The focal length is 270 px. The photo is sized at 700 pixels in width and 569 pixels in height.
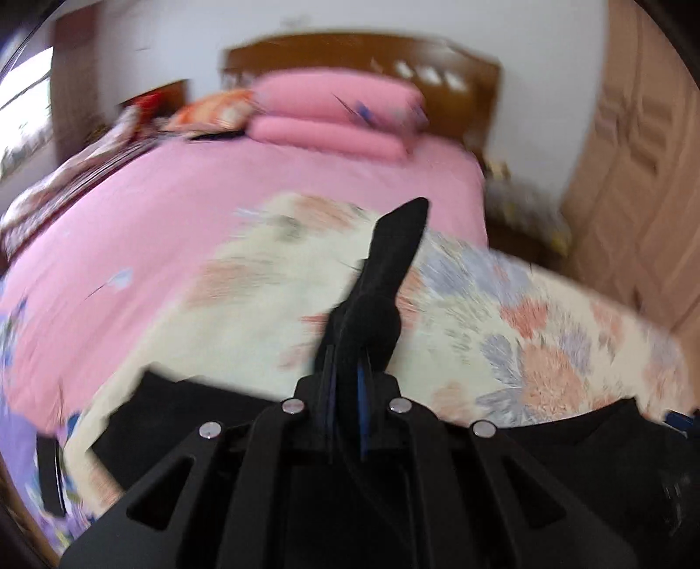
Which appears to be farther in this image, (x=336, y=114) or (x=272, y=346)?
(x=336, y=114)

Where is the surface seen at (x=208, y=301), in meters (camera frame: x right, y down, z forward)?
(-0.173, 0.016, 0.299)

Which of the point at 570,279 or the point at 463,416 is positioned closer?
the point at 463,416

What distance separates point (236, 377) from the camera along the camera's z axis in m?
0.244

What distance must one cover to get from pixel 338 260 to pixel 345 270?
0.068ft

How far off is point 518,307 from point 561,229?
1157mm

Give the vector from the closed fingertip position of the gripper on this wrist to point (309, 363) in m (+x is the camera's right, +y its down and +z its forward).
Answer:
(-0.041, 0.040, 0.133)

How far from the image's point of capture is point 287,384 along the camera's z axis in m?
0.245

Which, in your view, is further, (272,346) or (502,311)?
(502,311)

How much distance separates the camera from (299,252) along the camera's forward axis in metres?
0.367

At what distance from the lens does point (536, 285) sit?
0.362 metres

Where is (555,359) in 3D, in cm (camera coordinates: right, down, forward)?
(26.9, 9.3, 27.0)

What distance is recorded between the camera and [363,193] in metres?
0.716

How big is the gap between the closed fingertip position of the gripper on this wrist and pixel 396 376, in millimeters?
145

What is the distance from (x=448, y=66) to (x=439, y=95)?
0.621ft

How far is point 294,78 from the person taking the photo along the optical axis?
2.651ft

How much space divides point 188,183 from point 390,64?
3.867 feet

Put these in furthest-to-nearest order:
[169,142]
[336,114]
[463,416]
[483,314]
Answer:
1. [169,142]
2. [336,114]
3. [483,314]
4. [463,416]

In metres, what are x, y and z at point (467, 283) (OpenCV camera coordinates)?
(0.162, -0.007, 0.350)

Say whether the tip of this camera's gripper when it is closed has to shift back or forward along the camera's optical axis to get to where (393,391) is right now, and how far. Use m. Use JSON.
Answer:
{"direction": "back", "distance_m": 0.039}

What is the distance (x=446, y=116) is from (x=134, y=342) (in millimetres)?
1530

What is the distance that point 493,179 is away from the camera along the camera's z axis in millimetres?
1182

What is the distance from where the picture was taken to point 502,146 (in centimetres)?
125.6

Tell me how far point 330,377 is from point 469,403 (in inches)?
8.16

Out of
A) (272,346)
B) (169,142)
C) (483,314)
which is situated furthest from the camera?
(169,142)

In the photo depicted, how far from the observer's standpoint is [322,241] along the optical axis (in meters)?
0.385

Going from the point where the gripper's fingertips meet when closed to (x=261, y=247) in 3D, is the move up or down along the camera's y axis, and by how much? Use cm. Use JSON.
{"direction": "up", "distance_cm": 9.4}
